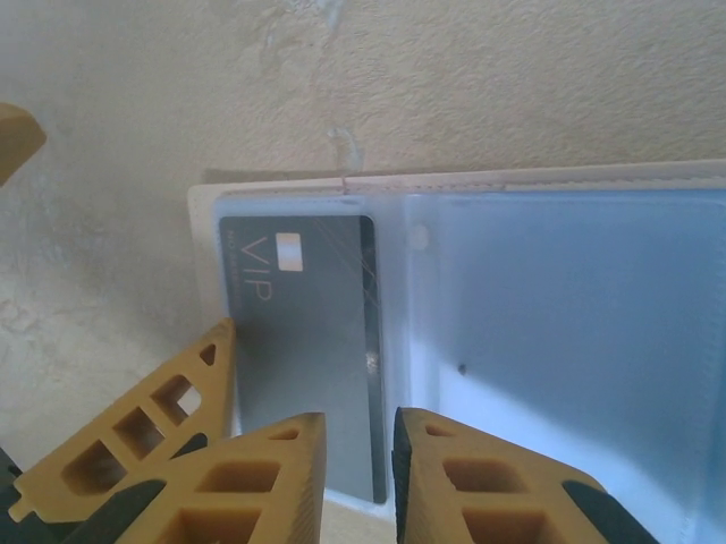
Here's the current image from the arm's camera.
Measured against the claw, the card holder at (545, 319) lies right.
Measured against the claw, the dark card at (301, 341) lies left.
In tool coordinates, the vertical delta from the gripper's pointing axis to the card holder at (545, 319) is 0.7 inches up.
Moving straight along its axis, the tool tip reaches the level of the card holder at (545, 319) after 0.7 inches.
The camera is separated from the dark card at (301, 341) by 5.3 inches.
